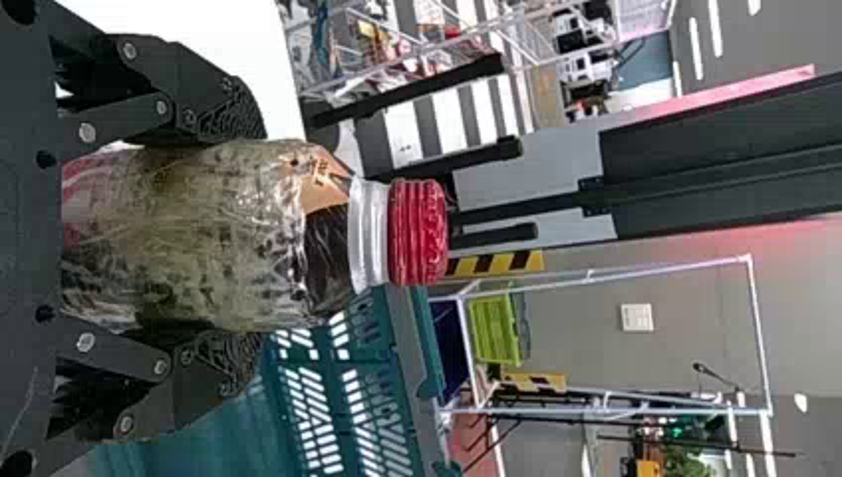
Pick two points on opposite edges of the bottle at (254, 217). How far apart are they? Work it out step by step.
Physical size ≈ 6.5 cm
Edge pixels: (254, 142), (254, 330)
Size in pixels = 330 − 142 = 188 px
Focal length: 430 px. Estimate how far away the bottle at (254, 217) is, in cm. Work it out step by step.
Depth = focal length × physical size ÷ size in pixels = 430 × 6.5 ÷ 188 = 14.9 cm
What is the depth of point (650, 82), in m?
7.26
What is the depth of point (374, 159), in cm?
242.2
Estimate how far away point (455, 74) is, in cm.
158.5
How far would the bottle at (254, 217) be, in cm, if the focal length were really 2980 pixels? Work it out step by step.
Depth = focal length × physical size ÷ size in pixels = 2980 × 6.5 ÷ 188 = 103.0 cm
